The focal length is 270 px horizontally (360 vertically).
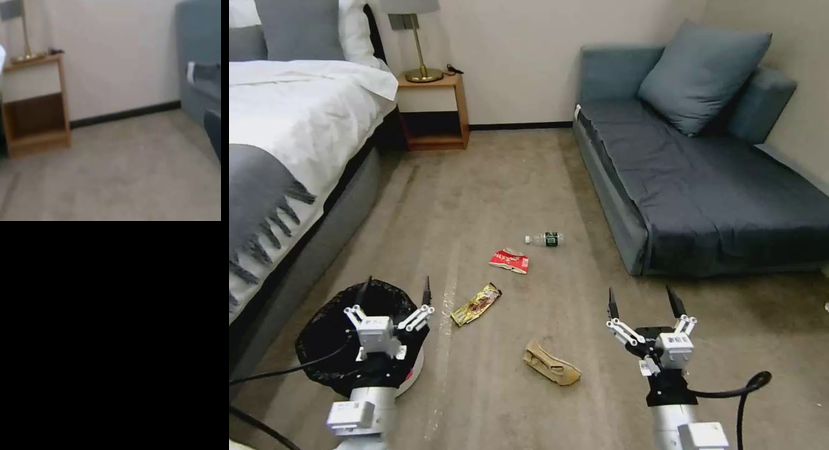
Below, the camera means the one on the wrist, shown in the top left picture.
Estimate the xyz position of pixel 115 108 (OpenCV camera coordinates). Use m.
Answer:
(0.033, -0.009, 2.020)

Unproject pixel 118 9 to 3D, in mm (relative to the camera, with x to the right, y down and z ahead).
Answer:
(50, -531, 1909)

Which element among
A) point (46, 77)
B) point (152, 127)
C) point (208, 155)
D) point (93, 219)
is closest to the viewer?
point (93, 219)

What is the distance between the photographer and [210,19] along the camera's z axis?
182.7cm

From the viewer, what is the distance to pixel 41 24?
72.95 inches

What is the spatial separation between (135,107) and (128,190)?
91.6 centimetres

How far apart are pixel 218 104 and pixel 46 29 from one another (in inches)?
45.58

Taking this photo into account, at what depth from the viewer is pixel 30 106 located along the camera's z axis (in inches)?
74.07

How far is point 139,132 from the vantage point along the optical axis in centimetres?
176.8

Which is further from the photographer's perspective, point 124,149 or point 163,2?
point 163,2

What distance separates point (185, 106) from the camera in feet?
6.318

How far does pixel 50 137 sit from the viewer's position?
5.506 feet

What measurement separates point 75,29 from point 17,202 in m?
1.055

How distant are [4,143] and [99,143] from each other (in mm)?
729

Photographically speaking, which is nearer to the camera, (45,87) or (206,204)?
(206,204)

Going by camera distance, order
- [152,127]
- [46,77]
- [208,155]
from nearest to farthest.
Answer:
[208,155], [46,77], [152,127]

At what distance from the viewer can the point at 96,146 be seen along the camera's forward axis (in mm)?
1632

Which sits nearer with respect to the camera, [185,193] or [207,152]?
[185,193]

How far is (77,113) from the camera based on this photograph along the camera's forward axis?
6.516ft

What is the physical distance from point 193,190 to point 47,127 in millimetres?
1081

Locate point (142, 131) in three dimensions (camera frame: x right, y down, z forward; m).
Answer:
(0.198, 0.102, 1.760)

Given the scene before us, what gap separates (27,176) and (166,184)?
71.4 centimetres

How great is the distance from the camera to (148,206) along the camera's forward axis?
105.5 cm
